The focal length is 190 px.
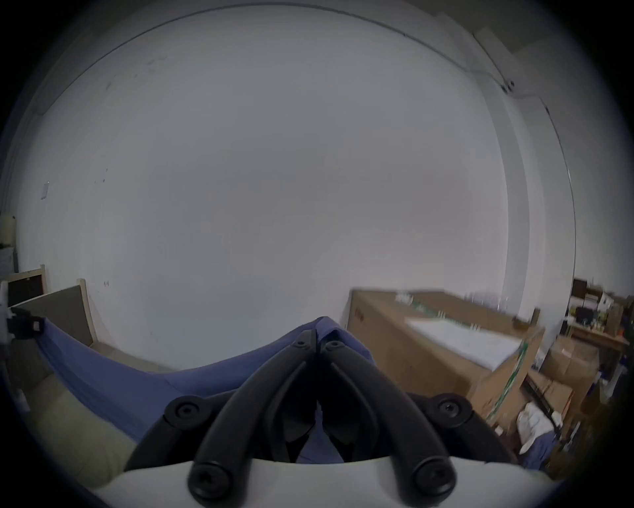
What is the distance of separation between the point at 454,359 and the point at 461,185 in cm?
107.1

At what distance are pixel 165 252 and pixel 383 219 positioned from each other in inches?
37.74

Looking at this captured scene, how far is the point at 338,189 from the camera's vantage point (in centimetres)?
73.9

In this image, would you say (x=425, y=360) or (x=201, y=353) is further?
(x=201, y=353)

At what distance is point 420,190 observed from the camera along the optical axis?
2.656 ft

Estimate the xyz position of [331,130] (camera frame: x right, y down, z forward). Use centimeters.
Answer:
(6.4, -54.8, 71.4)

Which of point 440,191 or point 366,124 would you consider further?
point 440,191

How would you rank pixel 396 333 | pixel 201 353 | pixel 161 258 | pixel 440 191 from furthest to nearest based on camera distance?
pixel 440 191 → pixel 201 353 → pixel 161 258 → pixel 396 333

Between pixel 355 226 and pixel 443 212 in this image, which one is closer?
pixel 355 226

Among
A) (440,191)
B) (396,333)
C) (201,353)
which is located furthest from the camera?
(440,191)

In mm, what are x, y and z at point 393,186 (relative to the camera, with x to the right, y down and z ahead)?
(351, -311, 782)

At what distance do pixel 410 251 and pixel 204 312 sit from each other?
95.9cm

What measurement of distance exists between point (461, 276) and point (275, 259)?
1.06 meters

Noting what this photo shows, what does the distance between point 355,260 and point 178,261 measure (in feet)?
2.45

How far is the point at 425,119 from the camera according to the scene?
0.80 m

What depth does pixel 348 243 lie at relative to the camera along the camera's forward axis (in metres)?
0.76

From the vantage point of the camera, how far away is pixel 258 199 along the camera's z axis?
687 mm

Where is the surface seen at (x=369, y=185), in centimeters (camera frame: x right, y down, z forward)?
(22.9, -29.8, 76.1)

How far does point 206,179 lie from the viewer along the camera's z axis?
2.098ft

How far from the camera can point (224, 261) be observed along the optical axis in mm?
681

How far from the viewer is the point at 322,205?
2.405 feet

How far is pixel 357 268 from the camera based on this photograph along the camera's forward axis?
2.556 ft

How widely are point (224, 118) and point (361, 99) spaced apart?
672 mm
